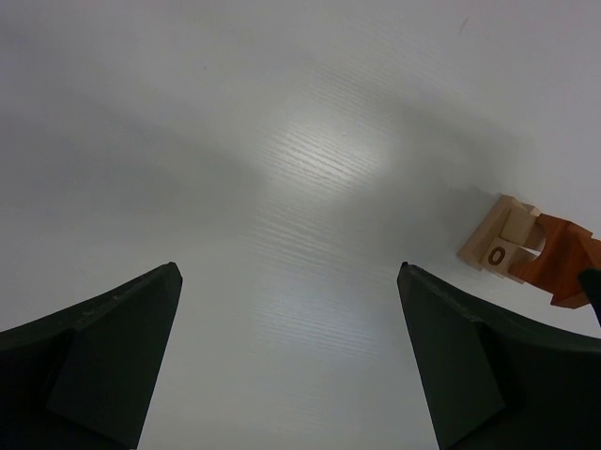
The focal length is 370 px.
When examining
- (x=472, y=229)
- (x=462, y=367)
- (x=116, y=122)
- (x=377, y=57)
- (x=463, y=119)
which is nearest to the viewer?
(x=462, y=367)

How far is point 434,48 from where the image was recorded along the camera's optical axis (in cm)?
29.8

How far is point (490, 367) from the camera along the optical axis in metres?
0.08

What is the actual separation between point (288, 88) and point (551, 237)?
25.5 centimetres

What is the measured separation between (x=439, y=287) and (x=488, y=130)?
27.5 centimetres

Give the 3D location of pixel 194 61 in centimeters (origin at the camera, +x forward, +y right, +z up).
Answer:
(26.0, -7.8, 11.7)

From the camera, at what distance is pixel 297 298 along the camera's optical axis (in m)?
0.33

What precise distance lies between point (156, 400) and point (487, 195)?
0.36 m

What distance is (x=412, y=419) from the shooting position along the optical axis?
410 mm

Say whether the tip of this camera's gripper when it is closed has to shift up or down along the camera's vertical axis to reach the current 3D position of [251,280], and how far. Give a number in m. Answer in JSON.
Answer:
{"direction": "down", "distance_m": 0.029}

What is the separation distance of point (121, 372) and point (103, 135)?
0.21 meters

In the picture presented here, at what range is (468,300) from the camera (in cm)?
9.9

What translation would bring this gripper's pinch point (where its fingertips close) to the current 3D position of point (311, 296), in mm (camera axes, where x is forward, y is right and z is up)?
(186, 13, -47)

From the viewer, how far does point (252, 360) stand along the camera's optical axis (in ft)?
1.11

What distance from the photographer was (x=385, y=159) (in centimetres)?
31.5

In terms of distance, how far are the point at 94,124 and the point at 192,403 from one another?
0.831 ft

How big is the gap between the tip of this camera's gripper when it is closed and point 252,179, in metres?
0.16

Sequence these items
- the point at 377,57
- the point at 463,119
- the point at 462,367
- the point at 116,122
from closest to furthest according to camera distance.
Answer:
the point at 462,367, the point at 116,122, the point at 377,57, the point at 463,119

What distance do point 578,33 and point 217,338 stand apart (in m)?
0.42

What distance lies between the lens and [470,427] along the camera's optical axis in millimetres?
85

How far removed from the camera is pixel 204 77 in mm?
265

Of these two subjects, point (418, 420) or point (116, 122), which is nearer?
point (116, 122)

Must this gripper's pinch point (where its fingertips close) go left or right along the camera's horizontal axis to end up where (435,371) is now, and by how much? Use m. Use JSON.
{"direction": "right", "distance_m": 0.045}

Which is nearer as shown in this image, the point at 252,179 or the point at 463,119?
the point at 252,179

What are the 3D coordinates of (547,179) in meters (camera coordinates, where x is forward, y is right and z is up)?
(0.362, 0.241, 0.046)

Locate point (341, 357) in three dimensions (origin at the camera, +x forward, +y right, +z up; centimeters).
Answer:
(36.3, 3.7, -13.1)

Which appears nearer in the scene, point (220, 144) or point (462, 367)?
point (462, 367)
